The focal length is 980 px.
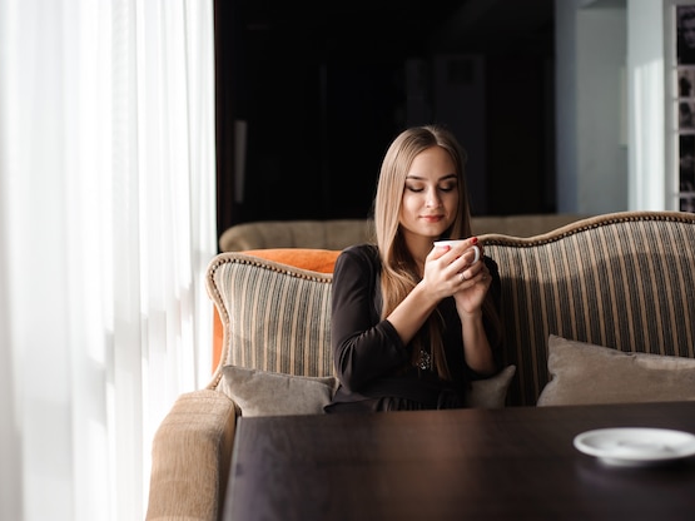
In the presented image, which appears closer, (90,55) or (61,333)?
(61,333)

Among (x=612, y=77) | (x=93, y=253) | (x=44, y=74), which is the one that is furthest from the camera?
(x=612, y=77)

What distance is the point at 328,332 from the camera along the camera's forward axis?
2246 mm

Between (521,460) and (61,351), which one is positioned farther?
(61,351)

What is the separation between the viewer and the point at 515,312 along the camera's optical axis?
223 cm

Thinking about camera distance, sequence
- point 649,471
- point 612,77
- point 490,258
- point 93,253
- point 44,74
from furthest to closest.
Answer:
point 612,77 > point 490,258 > point 93,253 > point 44,74 > point 649,471

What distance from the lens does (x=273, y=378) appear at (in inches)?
80.0

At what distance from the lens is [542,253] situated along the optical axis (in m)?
2.28

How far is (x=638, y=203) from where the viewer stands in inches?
248

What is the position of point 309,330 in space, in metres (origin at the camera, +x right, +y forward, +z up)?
(-0.09, 2.24, -0.16)

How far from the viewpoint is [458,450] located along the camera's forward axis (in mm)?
1268

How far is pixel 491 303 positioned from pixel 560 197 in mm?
5772

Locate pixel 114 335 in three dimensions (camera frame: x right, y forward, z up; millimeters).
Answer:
(-478, 2006, -153)

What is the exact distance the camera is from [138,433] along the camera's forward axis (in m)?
2.21

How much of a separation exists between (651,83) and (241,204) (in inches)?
124

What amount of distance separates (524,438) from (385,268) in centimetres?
85

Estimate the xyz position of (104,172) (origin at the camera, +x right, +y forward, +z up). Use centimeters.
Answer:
(-48, 193, 17)

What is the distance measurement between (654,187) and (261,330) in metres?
4.39

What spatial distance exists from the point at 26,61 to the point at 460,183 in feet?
3.54

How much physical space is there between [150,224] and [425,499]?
167cm

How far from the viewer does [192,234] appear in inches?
147

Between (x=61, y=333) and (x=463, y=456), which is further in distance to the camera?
(x=61, y=333)

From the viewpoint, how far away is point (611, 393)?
1.98m
